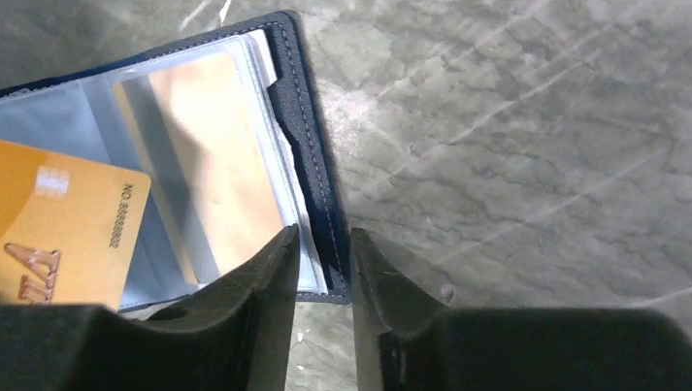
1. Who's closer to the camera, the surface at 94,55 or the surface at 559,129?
the surface at 559,129
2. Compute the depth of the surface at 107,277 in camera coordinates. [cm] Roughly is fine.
about 15 centimeters
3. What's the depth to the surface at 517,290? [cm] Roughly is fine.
about 14 centimeters
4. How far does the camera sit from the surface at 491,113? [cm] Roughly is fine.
about 12 centimeters
